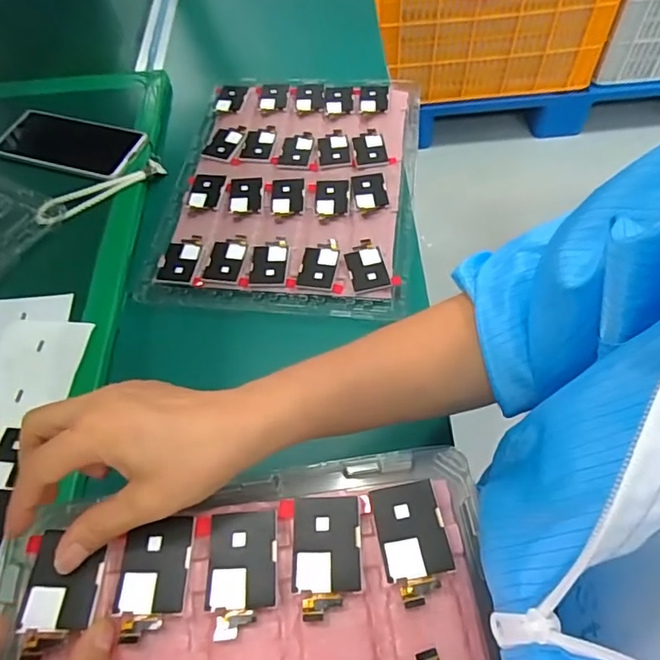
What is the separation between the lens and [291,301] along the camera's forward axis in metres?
0.485

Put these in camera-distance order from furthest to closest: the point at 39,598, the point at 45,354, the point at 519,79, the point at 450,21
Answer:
the point at 519,79 → the point at 450,21 → the point at 45,354 → the point at 39,598

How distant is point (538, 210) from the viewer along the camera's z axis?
1.579m

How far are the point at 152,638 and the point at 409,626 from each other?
0.125 metres

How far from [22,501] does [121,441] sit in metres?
0.063

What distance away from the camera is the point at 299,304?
483mm

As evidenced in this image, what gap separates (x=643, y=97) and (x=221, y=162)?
1.532 m

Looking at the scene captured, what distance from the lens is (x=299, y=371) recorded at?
0.307 metres

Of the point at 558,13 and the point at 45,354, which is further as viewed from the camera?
the point at 558,13

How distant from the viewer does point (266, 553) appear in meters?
0.272

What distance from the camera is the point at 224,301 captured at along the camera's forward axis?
0.486 m

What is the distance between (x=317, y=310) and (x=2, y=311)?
0.285 m

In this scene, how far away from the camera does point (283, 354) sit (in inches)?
18.35

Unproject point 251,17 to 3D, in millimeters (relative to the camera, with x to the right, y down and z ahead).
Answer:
(-138, -551, 925)

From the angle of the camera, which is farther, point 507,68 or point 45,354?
point 507,68

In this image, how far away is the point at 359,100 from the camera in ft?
2.010

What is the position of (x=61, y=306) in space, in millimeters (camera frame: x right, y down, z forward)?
(-244, -21, 478)

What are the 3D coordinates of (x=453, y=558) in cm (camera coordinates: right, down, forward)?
(6.4, 11.7, 27.0)

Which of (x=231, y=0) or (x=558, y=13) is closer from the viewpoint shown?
(x=231, y=0)

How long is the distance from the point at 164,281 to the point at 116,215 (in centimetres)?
10.4

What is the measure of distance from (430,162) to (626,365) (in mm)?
1478

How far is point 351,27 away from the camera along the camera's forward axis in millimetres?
1014

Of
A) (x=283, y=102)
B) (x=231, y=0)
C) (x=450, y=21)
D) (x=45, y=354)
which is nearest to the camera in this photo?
(x=45, y=354)
